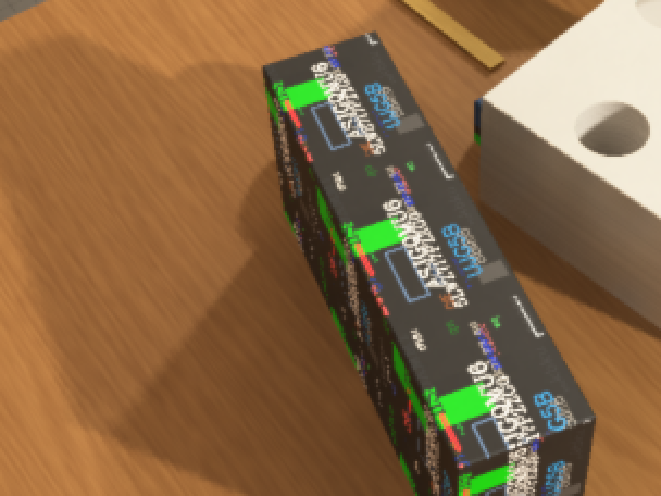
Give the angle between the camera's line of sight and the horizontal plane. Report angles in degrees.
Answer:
Approximately 52 degrees
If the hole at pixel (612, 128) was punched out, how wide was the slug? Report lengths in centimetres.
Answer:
Approximately 3.3 centimeters
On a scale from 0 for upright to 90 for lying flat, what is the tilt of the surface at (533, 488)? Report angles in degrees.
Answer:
Approximately 0 degrees
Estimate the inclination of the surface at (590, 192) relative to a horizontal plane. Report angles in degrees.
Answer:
Approximately 90 degrees
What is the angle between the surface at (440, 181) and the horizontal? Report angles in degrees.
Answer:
Approximately 0 degrees
